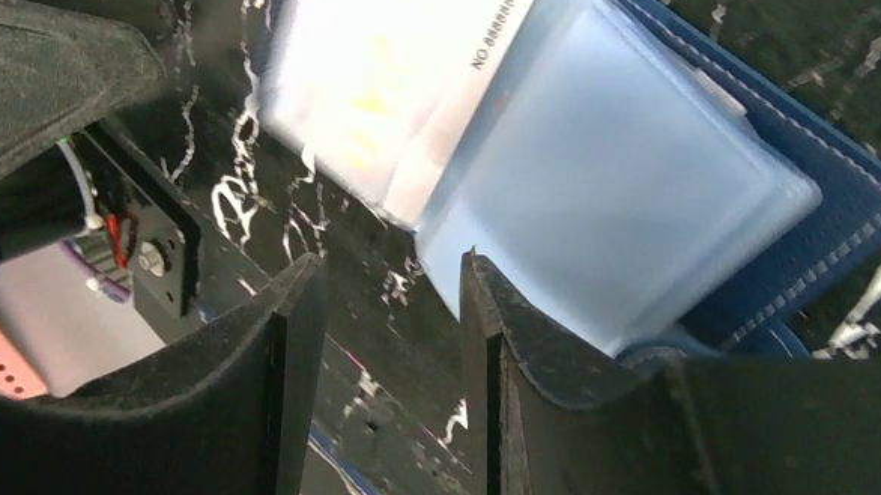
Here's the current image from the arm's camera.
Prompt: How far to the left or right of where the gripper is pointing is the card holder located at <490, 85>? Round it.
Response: My estimate is 1in to the right.

